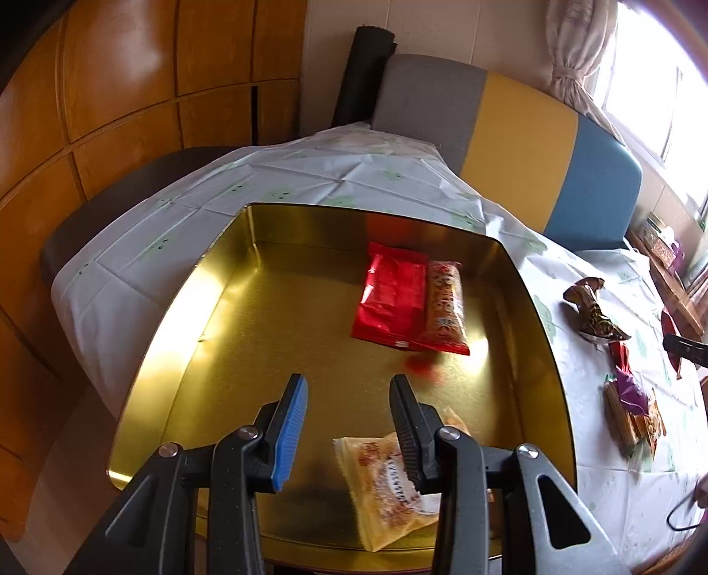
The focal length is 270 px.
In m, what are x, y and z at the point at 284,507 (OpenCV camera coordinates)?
(-0.039, 0.120, 0.129)

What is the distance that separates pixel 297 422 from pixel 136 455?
123mm

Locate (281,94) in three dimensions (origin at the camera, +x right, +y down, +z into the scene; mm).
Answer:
(-311, -1004, 955)

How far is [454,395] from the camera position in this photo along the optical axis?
0.616 feet

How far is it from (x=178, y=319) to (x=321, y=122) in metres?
1.406

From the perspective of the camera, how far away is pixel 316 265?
268 mm

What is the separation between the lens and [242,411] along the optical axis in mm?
169

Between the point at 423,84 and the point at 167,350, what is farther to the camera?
the point at 423,84

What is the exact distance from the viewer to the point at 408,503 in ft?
0.384

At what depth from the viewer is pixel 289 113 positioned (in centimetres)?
108.1

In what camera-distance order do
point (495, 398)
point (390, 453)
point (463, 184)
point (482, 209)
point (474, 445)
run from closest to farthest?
point (474, 445)
point (390, 453)
point (495, 398)
point (482, 209)
point (463, 184)

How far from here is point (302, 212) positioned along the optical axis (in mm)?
258

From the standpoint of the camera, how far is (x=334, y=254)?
281mm

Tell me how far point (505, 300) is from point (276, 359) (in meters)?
0.218

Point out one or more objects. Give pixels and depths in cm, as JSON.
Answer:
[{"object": "red packet", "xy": [388, 296], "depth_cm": 22.8}, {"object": "gold tin tray", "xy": [186, 284], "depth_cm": 17.5}, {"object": "yellow snack packet", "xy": [384, 490], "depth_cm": 12.2}, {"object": "orange snack bar", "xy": [445, 304], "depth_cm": 20.5}]

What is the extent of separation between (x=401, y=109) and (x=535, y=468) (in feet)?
3.501

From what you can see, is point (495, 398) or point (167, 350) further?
point (495, 398)

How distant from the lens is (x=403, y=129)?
0.817m
